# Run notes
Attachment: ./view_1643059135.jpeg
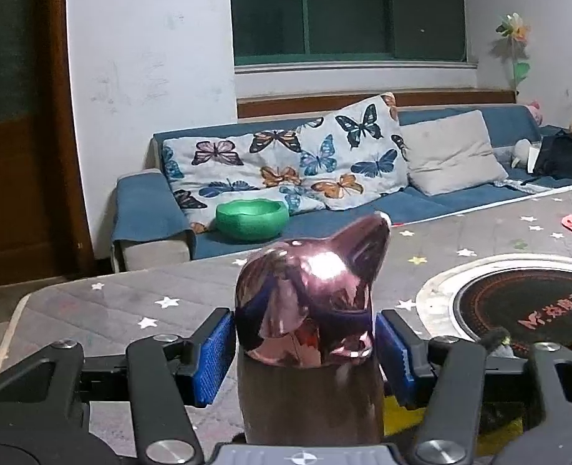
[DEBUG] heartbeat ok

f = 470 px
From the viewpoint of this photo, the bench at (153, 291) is 0.59m away.
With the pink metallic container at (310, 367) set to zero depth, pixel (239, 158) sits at 1.93m.
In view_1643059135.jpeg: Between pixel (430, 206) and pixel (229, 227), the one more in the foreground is pixel (229, 227).
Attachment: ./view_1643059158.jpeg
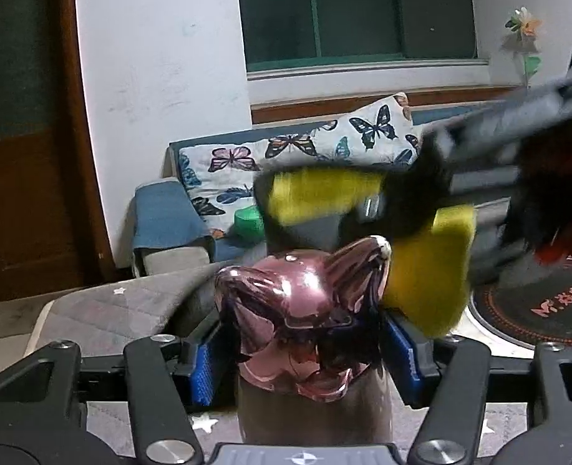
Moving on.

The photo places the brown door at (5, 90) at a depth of 2.11m.
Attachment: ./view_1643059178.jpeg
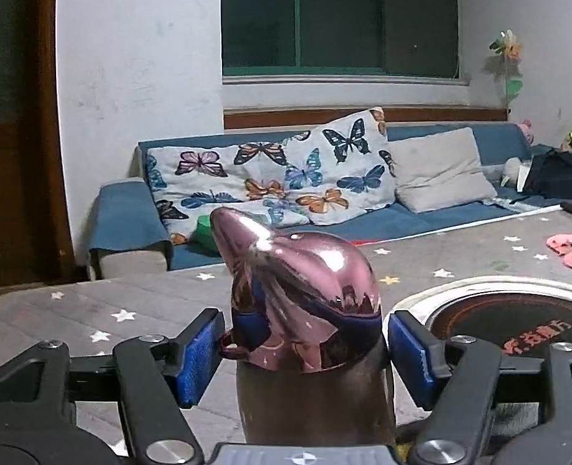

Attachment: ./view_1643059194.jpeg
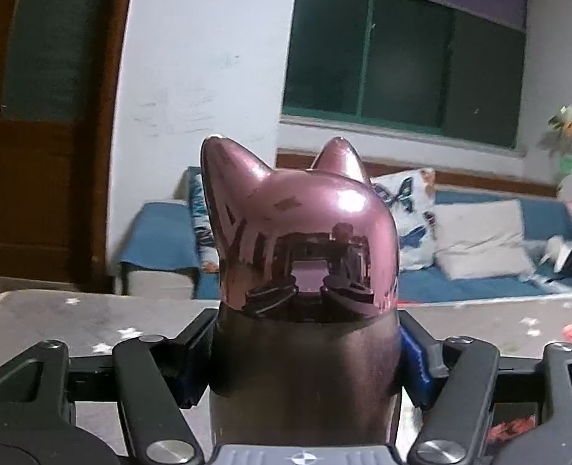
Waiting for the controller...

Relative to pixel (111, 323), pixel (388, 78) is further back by 2.40m.
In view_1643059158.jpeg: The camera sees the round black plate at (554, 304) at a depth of 0.47m.
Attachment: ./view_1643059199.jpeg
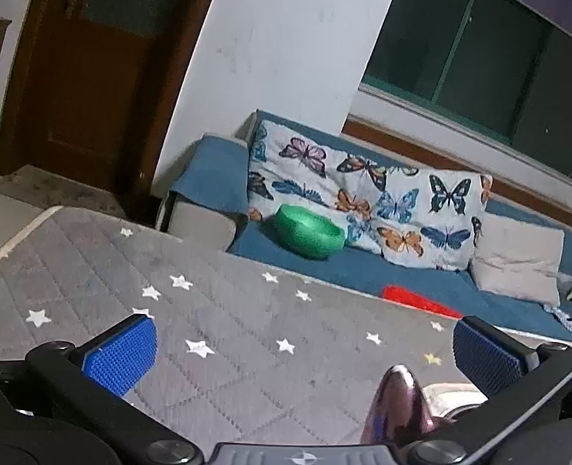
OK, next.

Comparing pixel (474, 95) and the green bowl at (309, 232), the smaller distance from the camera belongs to the green bowl at (309, 232).
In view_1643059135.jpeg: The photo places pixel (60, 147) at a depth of 2.01m.
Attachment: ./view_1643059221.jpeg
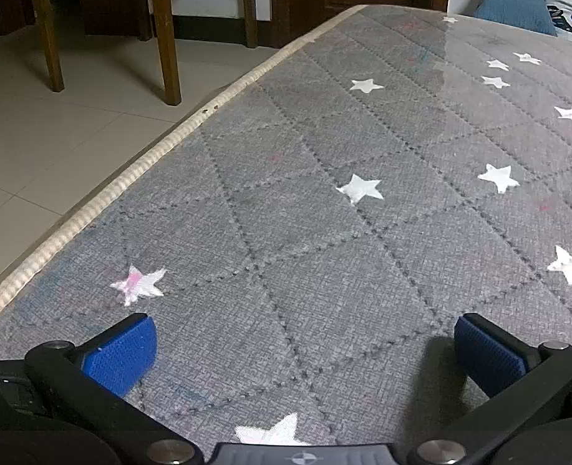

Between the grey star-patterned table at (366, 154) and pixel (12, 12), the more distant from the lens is pixel (12, 12).
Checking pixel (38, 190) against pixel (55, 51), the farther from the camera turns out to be pixel (55, 51).
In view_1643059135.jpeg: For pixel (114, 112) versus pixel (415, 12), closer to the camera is pixel (114, 112).
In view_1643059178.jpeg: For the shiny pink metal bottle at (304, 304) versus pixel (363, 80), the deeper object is pixel (363, 80).
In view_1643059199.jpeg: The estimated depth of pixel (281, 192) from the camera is 1.86m.
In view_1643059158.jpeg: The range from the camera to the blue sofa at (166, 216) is 1.56m.
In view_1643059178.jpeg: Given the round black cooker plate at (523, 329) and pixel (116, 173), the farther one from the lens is pixel (116, 173).
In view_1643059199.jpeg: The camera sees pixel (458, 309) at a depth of 1.71m.
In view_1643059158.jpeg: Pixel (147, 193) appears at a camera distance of 1.89m.
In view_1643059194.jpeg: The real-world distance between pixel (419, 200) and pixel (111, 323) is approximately 1.86m.
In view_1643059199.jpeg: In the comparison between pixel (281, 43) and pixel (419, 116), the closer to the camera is pixel (281, 43).
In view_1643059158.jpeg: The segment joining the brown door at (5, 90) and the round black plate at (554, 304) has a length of 2.61m.
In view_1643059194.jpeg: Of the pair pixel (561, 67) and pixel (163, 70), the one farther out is pixel (561, 67).
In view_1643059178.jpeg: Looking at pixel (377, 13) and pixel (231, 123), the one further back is pixel (377, 13).
